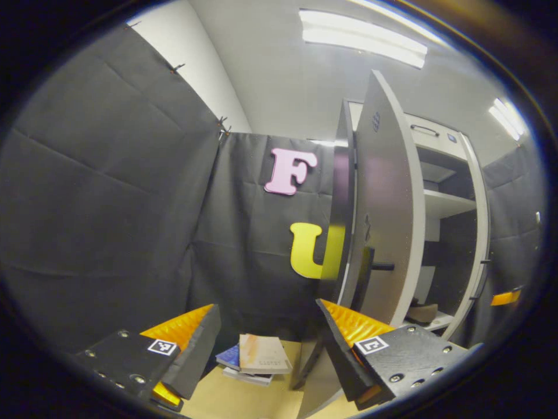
what depth is the surface at (273, 118) at
Measure in millimetres. Answer in JSON. -> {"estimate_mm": 2553}
Identify the one closer to the camera: the surface at (251, 78) or the surface at (396, 302). Answer in JSON. -> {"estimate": "surface at (396, 302)"}
Determine whether the surface at (246, 228) or the surface at (402, 218) is closer to the camera. Answer in JSON. -> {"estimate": "surface at (402, 218)"}
Find which of the surface at (215, 125) and the surface at (233, 235) lies farther from the camera. Answer in JSON. -> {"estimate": "surface at (215, 125)"}
So how far is the surface at (273, 118) from the surface at (251, 78)? Measure in millimetres. Answer in JSON. -> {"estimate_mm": 881}
Estimate the real-world distance between the surface at (396, 302) and the surface at (233, 235). Measure in millimetres. Answer in JSON. -> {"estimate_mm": 898}
What distance is there between the surface at (215, 125) and the surface at (246, 228)? Measure in millimetres. Answer in JSON. -> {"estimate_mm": 858}
